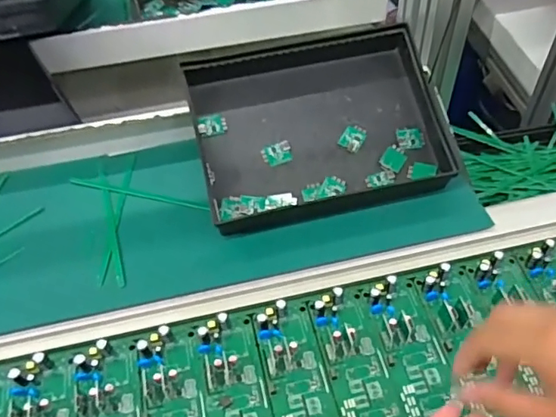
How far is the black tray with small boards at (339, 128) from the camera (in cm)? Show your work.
Endpoints: (200, 153), (439, 104)
Real span ≈ 23.4 cm
Apparent span = √((439 - 200)² + (153 - 104)²) = 244 px
Focal length ≈ 520 px
Distance = focal length · real span / apparent span = 520 · 23.4 / 244 = 49.9 cm
